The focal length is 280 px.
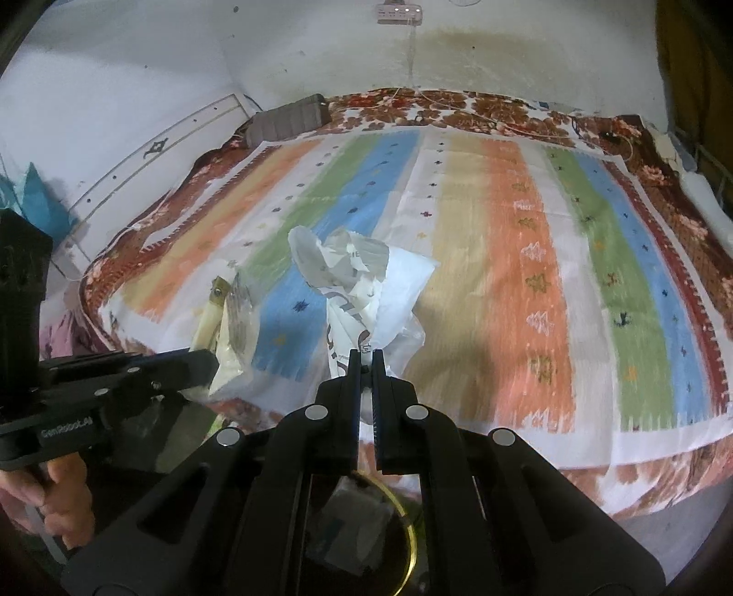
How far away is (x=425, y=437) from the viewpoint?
6.9 cm

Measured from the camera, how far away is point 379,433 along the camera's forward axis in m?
0.075

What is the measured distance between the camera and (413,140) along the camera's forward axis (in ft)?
2.463

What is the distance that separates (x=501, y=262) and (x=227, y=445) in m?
0.425

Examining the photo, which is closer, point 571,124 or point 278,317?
point 278,317

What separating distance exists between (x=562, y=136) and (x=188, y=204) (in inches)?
51.27

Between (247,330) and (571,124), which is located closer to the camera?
(247,330)

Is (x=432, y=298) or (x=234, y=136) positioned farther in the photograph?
(x=234, y=136)

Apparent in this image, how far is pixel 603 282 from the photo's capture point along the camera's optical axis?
325 millimetres

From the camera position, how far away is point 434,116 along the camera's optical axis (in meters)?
0.853

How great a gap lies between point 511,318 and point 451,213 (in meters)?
0.242

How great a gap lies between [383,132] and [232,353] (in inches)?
36.02

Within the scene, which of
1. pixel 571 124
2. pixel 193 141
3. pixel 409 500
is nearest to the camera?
pixel 409 500

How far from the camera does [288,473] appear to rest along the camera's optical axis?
5.6 cm

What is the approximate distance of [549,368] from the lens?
27.1 centimetres

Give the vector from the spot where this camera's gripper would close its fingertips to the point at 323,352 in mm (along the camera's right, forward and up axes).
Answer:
(-51, 211, -41)

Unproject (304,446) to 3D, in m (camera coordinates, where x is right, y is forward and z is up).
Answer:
(-0.016, 0.065, -0.041)

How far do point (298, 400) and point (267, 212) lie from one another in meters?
0.464

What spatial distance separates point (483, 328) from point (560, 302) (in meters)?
0.130

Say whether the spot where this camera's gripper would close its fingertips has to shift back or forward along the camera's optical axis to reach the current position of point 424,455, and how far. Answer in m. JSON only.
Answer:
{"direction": "back", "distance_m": 0.065}

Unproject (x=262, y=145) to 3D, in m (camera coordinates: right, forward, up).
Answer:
(-0.418, 1.008, 0.600)

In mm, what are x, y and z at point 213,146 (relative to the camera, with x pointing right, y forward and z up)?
(-749, 1132, 721)

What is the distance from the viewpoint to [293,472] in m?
0.056

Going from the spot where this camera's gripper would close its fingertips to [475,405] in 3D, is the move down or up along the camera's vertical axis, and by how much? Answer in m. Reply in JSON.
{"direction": "down", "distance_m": 0.084}

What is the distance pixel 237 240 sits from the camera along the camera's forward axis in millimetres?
560

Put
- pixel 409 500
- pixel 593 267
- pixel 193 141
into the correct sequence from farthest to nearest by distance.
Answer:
pixel 193 141, pixel 593 267, pixel 409 500

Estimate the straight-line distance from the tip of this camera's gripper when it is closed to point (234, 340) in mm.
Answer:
69
